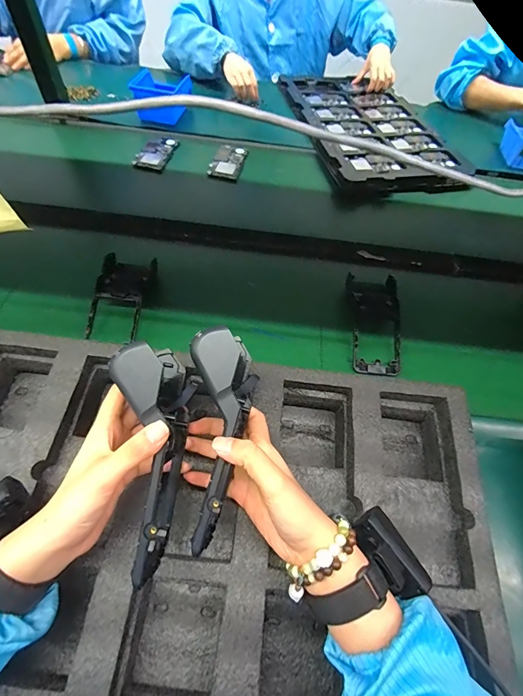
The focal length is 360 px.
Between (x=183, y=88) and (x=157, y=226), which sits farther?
(x=183, y=88)

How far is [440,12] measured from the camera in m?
1.881

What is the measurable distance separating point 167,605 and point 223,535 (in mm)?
94

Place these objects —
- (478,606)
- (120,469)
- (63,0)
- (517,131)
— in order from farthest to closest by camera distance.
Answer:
(63,0)
(517,131)
(478,606)
(120,469)

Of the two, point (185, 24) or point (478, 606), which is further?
point (185, 24)

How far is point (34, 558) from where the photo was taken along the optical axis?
0.846 ft

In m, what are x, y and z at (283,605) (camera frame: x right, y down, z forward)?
(0.023, 0.267, 0.373)

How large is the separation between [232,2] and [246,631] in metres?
1.399

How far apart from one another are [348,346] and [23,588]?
46.4 cm

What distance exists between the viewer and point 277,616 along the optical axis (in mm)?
368

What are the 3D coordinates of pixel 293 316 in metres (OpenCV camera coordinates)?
(0.061, -0.060, 0.686)

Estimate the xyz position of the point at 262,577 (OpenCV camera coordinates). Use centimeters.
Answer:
(0.1, 20.8, 32.6)

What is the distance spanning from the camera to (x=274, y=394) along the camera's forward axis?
1.360 ft

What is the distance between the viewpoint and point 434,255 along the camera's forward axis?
67.8cm

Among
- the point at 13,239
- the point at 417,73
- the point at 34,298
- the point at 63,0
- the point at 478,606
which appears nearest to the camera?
the point at 478,606

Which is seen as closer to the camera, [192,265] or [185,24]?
[192,265]

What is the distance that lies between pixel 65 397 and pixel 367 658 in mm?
364

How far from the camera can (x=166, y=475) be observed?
33.4 centimetres

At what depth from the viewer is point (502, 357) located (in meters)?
0.590

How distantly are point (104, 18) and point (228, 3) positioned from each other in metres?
0.355

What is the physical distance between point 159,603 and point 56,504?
0.181 m

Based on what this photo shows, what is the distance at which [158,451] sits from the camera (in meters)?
0.267

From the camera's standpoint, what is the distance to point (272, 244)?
671 millimetres
